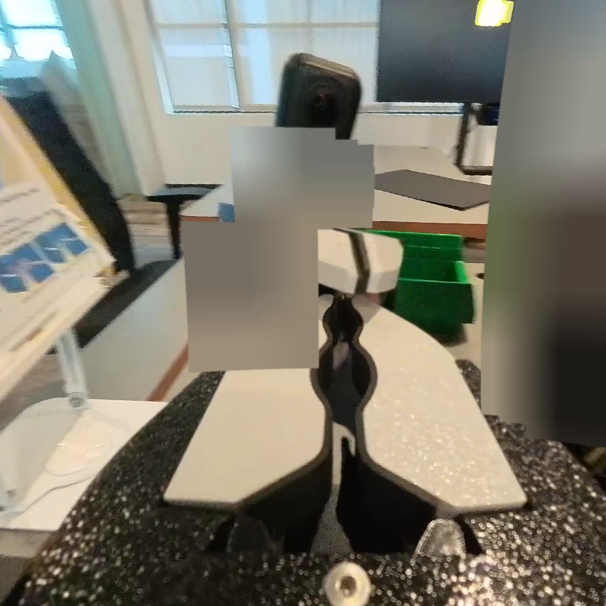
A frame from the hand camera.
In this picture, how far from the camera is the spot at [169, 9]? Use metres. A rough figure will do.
3.77
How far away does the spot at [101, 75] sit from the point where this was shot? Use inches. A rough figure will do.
153
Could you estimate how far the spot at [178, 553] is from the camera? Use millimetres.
57
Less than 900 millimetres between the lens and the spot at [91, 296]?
yes
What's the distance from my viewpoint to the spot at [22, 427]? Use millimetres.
485
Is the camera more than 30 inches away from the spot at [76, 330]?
yes
